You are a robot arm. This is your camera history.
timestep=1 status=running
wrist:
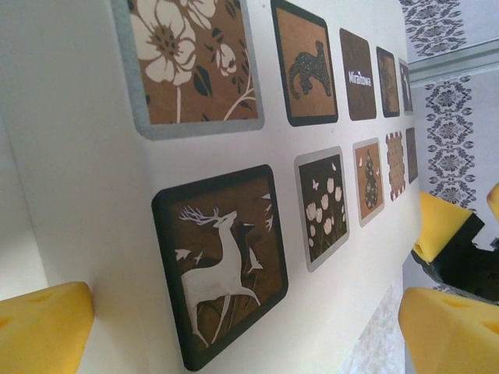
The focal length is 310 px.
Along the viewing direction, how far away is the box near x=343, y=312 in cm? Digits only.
13.0
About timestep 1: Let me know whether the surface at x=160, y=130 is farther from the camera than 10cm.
no
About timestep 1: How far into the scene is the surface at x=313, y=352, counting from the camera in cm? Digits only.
11.2
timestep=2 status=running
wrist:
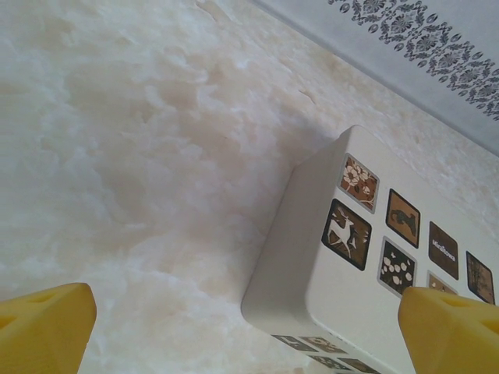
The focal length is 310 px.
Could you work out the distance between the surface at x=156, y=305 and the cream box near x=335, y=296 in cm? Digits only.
12.1
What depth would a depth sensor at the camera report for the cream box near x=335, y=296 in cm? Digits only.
18.7
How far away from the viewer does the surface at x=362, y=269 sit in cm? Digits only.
20.6
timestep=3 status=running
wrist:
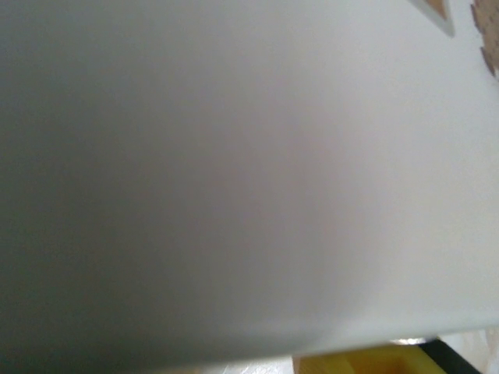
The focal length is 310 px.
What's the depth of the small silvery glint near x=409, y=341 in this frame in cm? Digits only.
6.2
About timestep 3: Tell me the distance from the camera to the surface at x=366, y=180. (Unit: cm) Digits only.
6.0
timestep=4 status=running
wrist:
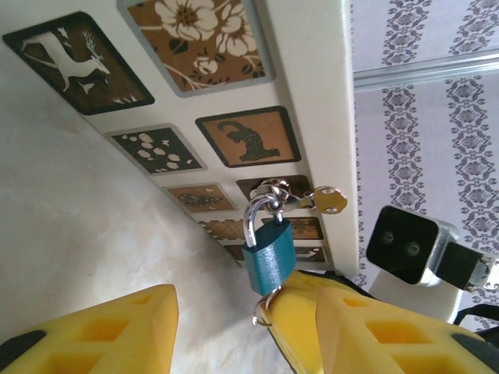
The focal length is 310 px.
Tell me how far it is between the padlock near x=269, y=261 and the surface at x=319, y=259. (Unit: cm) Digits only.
7.9
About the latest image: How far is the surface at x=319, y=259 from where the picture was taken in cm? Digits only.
19.3
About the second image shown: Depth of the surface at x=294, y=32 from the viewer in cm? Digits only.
43.2
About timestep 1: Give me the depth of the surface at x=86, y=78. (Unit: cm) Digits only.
6.7
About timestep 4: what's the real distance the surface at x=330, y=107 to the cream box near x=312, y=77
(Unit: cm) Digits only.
1.1
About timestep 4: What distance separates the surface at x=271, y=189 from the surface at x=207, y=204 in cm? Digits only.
3.8
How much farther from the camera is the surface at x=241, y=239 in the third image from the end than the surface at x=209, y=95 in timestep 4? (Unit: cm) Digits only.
18.2
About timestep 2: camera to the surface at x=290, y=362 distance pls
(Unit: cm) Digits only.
24.6
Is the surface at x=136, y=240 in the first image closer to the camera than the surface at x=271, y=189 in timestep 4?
yes
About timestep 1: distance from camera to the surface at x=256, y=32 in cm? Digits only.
8.6
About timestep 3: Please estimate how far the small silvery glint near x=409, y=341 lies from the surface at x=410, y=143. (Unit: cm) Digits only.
4.2
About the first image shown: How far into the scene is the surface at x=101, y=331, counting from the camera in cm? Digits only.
8.8
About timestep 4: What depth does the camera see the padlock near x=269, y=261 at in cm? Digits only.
12.5
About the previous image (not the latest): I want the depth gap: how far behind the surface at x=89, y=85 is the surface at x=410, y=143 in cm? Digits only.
3.0
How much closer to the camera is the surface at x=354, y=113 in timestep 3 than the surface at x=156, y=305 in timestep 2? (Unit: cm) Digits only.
15.3
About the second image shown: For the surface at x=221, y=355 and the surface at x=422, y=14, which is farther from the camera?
surface at x=422, y=14
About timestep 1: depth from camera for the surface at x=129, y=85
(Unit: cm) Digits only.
6.1
